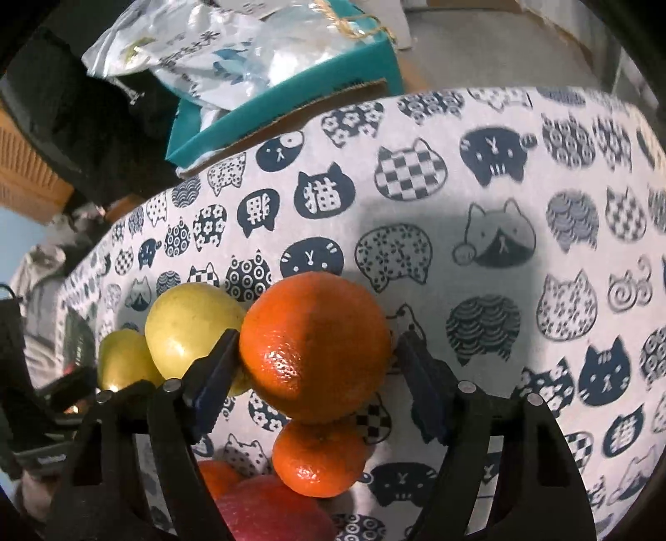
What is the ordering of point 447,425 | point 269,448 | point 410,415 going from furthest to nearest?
point 269,448
point 410,415
point 447,425

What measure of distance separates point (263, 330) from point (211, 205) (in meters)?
0.138

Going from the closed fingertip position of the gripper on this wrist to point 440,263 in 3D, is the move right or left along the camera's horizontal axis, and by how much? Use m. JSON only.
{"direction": "right", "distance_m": 0.060}

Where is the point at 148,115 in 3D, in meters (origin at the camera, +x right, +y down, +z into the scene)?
(-0.366, -0.323, 0.376)

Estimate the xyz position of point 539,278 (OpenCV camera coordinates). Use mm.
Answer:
(111, 5, 96)

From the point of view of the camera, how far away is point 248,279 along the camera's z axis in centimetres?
17.0

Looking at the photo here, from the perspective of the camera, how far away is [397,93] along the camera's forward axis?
0.266 metres

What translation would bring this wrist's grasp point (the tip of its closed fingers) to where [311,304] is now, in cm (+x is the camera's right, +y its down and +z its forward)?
(-0.5, -2.3, -3.3)

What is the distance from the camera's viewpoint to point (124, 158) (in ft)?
1.336

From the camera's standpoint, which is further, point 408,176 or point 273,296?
point 408,176

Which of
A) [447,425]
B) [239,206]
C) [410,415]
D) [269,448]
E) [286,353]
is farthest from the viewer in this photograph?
[239,206]

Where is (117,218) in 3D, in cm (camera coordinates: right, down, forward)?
(-83.1, -20.7, 78.6)

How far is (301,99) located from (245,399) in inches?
12.33

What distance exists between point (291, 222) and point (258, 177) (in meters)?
0.045

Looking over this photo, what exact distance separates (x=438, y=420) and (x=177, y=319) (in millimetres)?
121

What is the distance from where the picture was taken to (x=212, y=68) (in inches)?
10.33

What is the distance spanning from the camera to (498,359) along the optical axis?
99 millimetres

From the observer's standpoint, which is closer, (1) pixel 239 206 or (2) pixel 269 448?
(2) pixel 269 448

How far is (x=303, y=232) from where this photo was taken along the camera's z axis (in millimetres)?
155

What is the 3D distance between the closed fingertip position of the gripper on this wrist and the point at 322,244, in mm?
55

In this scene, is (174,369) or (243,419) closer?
(174,369)

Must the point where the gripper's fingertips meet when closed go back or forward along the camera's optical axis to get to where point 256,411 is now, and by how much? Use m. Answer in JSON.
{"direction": "forward", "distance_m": 0.019}

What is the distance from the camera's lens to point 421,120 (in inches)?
4.68

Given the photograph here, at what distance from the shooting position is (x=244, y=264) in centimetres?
17.3

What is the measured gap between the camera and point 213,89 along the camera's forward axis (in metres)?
0.301

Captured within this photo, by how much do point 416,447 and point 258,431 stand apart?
0.101m

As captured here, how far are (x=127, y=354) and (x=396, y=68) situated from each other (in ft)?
1.282
